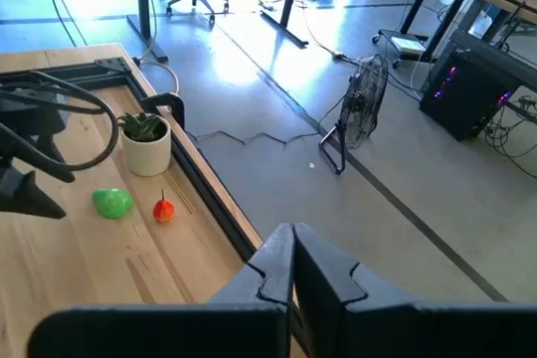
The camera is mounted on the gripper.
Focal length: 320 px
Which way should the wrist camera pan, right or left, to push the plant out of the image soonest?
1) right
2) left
1)
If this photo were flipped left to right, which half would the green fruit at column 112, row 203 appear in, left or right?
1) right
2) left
1)
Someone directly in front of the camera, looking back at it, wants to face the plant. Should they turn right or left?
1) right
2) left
1)
